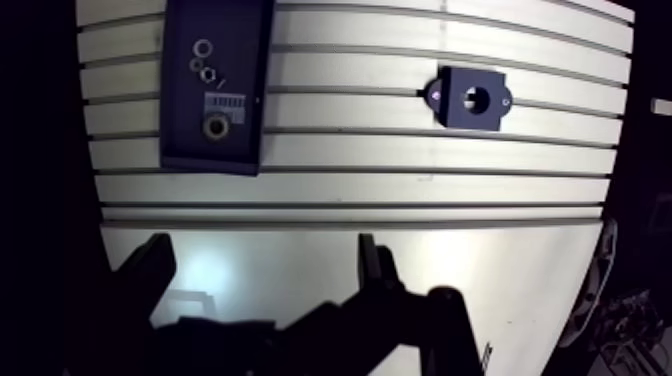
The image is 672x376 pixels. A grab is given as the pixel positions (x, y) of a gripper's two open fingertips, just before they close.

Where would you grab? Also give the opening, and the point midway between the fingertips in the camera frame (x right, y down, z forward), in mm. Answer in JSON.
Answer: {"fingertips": [[466, 132], [473, 62]], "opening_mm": 90, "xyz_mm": [172, -126, 446]}

